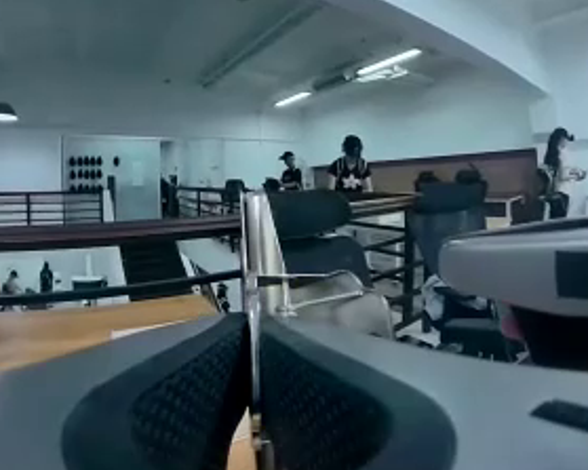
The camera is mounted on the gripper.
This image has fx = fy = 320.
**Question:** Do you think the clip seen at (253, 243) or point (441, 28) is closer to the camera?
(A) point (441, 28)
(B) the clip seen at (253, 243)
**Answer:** B

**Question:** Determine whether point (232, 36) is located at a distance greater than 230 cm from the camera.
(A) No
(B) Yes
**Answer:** B

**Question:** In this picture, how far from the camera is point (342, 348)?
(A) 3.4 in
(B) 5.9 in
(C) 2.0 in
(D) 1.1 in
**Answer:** A

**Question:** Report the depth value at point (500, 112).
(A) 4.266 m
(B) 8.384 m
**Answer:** A

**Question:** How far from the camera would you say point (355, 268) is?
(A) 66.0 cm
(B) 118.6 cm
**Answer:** B

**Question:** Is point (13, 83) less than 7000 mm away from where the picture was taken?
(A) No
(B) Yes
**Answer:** B

